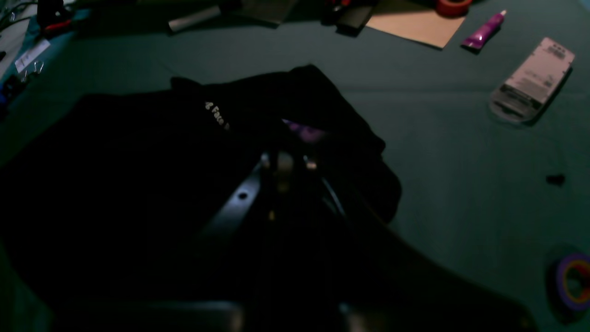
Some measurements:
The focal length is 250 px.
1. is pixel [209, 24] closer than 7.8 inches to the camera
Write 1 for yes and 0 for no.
0
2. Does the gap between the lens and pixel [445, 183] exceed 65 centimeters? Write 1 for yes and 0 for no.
0
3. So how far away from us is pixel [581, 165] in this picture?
The camera is 25.5 centimeters from pixel [581, 165].
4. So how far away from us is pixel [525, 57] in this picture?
32.5 centimeters or so.
